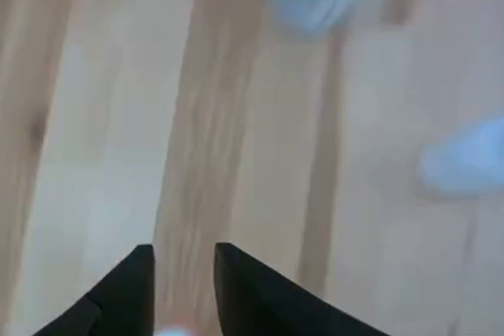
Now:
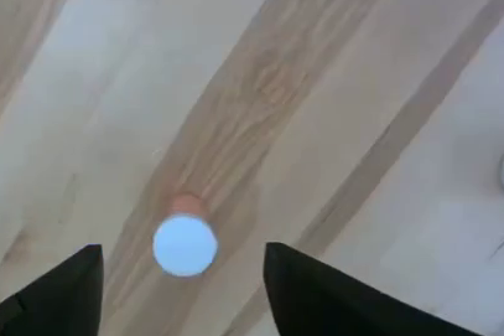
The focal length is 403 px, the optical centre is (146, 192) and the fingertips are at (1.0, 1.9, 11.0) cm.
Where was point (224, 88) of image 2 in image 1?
[170, 222]
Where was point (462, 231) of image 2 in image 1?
[428, 238]
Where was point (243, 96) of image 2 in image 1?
[185, 221]
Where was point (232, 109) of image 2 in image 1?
[181, 235]
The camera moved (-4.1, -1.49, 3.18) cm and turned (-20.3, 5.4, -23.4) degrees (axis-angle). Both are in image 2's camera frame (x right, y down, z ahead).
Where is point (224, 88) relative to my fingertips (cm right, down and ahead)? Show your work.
In image 1: (170, 222)
Lens distortion: small
Without the rotation = (170, 222) rotated by (20.3, -5.4, 23.4) degrees = (148, 80)
Disparity in x = 148 − 224 = -76 px
Pixels from centre = 148 − 146 = 2 px
Depth = (focal length × move right − pixels from centre × move ahead) ÷ disparity = (403 × (-4.1) − 2 × 3.18) ÷ (-76) = (-1652.3 − 6.36) ÷ (-76) = -1658.66 ÷ (-76) = 21.8 cm
Right of the camera = (x − centre x) × depth ÷ focal length = (224 − 146) × 21.8 ÷ 403 = 4.2 cm
Down from the camera = (y − centre y) × depth ÷ focal length = (88 − 192) × 21.8 ÷ 403 = -5.6 cm
From the fingertips = (right, down, depth) − fingertips = (4.2, -5.6, 21.8) − (1.0, 1.9, 11.0) = (3.2, -7.5, 10.8) cm
Between the fingers? no
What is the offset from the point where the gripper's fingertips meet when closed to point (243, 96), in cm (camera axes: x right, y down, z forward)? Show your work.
In image 1: (185, 221)
Lens distortion: small
Without the rotation = (185, 221) rotated by (20.3, -5.4, 23.4) degrees = (163, 85)
Disparity in x = 163 − 243 = -80 px
Pixels from centre = 163 − 146 = 17 px
Depth = (focal length × move right − pixels from centre × move ahead) ÷ disparity = (403 × (-4.1) − 17 × 3.18) ÷ (-80) = (-1652.3 − 54.06) ÷ (-80) = -1706.36 ÷ (-80) = 21.3 cm
Right of the camera = (x − centre x) × depth ÷ focal length = (243 − 146) × 21.3 ÷ 403 = 5.1 cm
Down from the camera = (y − centre y) × depth ÷ focal length = (96 − 192) × 21.3 ÷ 403 = -5.1 cm
From the fingertips = (right, down, depth) − fingertips = (5.1, -5.1, 21.3) − (1.0, 1.9, 11.0) = (4.1, -7.0, 10.3) cm
Between the fingers? no
